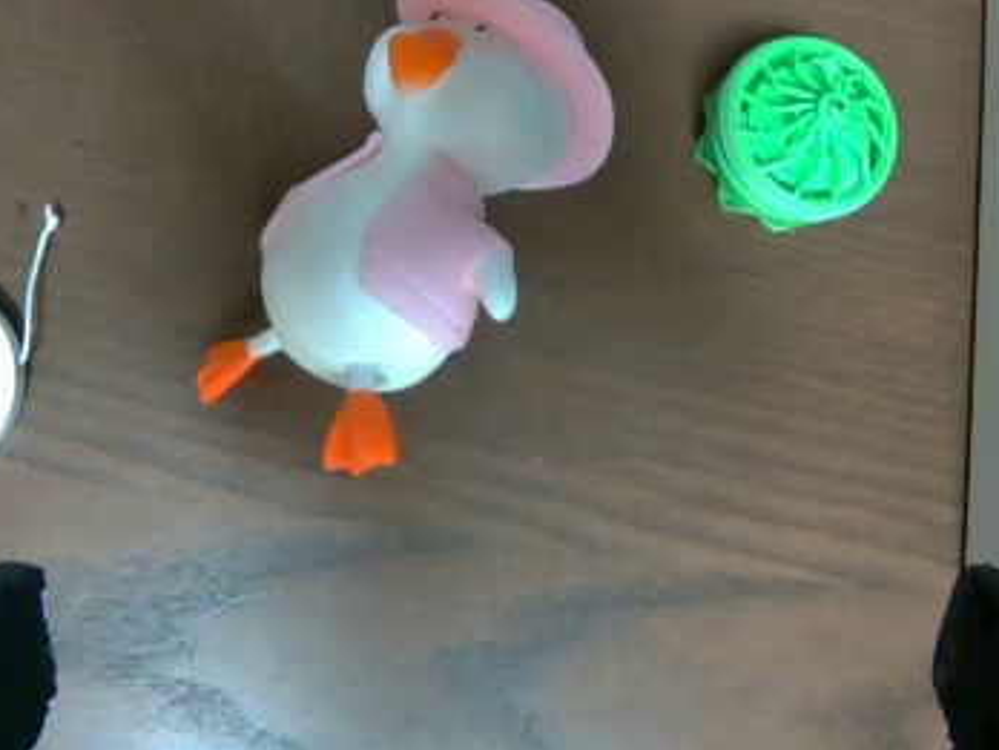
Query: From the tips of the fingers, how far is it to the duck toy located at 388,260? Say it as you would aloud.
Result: one hundred nineteen millimetres
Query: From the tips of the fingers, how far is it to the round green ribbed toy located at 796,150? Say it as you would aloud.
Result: one hundred ninety-one millimetres
